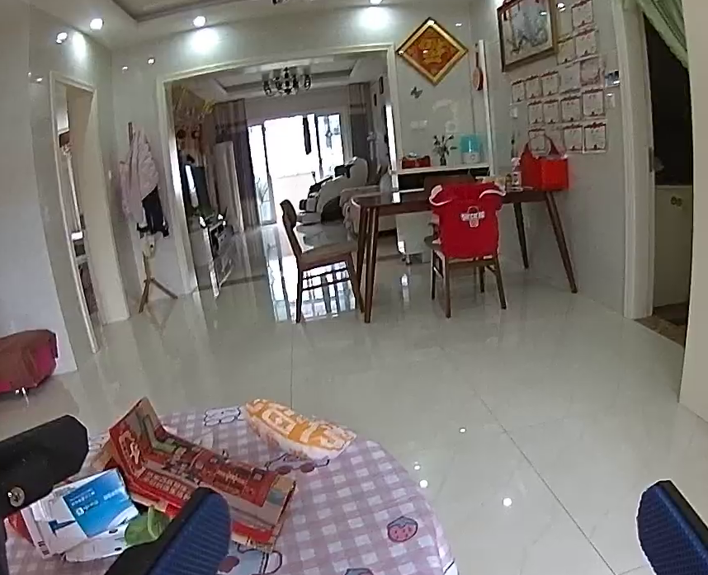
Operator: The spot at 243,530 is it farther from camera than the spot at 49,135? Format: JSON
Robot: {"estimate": false}
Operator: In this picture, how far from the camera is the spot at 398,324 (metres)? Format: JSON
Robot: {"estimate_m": 2.50}
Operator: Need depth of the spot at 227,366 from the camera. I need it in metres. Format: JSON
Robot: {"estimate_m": 2.27}
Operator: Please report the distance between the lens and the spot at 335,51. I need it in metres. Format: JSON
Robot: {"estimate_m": 4.19}
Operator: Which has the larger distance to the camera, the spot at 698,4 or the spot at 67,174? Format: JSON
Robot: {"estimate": "spot at 67,174"}
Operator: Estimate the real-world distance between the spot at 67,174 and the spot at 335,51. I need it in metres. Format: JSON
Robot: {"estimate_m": 2.45}
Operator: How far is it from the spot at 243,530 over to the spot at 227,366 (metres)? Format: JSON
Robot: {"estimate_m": 1.97}
